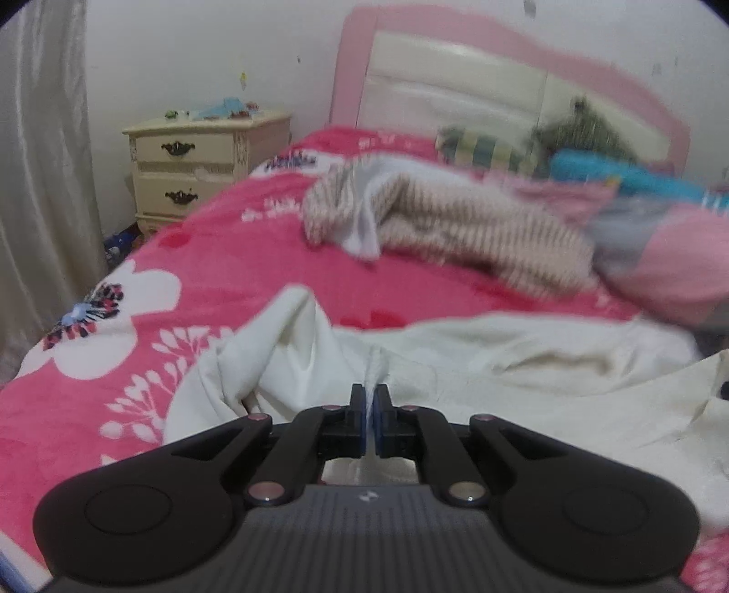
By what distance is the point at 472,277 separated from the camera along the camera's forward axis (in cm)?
43.7

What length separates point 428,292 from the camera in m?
0.404

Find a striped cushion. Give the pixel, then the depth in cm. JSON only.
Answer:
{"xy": [483, 148], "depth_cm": 88.1}

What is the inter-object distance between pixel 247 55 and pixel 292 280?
50.34 inches

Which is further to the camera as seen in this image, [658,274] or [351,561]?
[658,274]

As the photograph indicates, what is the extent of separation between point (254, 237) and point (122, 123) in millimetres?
1091

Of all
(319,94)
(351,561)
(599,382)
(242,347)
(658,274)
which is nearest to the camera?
(351,561)

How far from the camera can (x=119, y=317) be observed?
273 millimetres

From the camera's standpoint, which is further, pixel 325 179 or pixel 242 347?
pixel 325 179

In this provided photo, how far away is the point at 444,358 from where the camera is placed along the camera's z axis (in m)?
0.297

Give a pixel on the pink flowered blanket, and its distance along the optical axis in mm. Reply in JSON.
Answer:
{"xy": [219, 256], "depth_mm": 389}

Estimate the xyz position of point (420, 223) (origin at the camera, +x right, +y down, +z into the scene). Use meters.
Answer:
(0.072, -0.121, 0.459)

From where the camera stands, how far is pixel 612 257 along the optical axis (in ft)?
1.505

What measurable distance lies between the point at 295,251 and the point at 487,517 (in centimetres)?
40.7

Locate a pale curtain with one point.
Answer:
(41, 160)

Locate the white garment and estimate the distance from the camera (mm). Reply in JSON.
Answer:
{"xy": [524, 361], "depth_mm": 300}

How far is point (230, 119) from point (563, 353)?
3.620 ft

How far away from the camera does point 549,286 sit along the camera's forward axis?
1.375 ft

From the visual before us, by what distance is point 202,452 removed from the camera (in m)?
0.077

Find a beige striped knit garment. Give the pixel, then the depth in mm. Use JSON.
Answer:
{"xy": [456, 228], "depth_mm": 444}

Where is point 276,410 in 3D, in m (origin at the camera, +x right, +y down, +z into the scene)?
(-0.061, 0.066, 0.214)

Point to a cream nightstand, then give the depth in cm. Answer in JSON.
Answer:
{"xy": [201, 155], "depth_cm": 93.9}

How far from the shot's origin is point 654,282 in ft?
1.251
